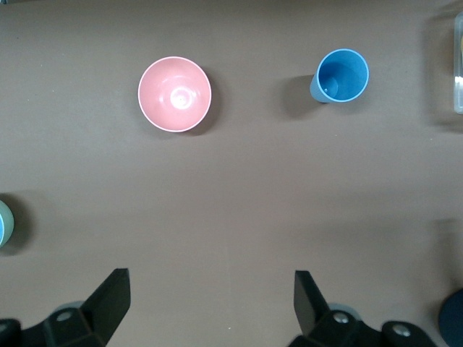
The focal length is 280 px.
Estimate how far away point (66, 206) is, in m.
0.60
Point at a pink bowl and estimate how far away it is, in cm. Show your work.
Location: (174, 87)
Edge pixels: (141, 77), (207, 110)
Size in the image = sqrt((207 - 141)**2 + (110 - 77)**2) = 74 px
Physical size ~ 13.6 cm
Depth = focal length * physical size / size in the image = 280 * 13.6 / 74 = 51.5 cm
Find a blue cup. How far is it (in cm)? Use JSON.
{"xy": [341, 77], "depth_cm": 52.0}
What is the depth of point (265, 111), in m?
0.56
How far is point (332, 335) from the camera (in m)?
0.09
